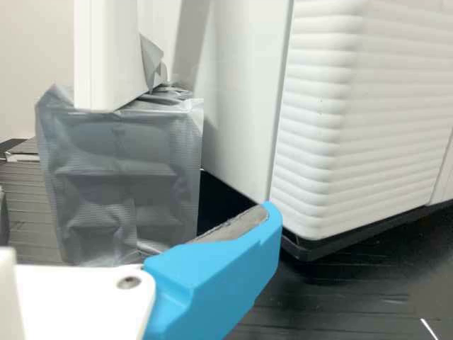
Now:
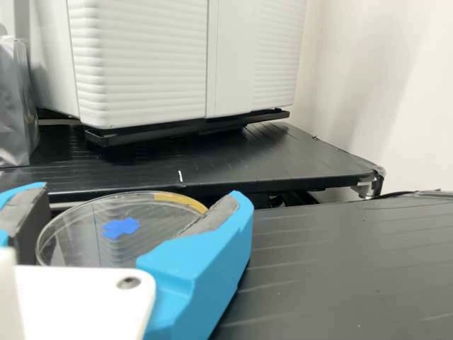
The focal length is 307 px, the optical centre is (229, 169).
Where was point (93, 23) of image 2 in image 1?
[339, 93]
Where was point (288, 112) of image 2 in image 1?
out of view
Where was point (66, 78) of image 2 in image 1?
[253, 152]
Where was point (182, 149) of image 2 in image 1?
[385, 249]
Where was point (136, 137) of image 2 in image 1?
[342, 243]
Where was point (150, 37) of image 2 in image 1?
[402, 104]
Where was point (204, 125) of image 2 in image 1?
[418, 212]
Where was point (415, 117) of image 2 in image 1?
out of view
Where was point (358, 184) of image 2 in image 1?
out of view
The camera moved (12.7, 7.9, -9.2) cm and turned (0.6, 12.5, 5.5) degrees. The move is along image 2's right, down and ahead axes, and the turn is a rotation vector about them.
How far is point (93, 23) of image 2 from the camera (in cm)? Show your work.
Same point in image 1: (339, 93)
Lens distortion: small
Corrected for the turn = (339, 93) rotated by (-0.6, -12.5, -5.5) degrees = (261, 93)
Disparity in x = 261 - 93 = 168 px
Pixels from centre = 261 - 229 = 32 px
Depth = (focal length * move right - pixels from centre * move ahead) / disparity = (307 * 12.7 - 32 * (-9.2)) / 168 = (3898.9 - (-294.4)) / 168 = 4193.3 / 168 = 25.0 cm
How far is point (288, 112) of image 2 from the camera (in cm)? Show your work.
Same point in image 1: out of view, so can't triangulate
Depth by eye ~ 49.2 cm
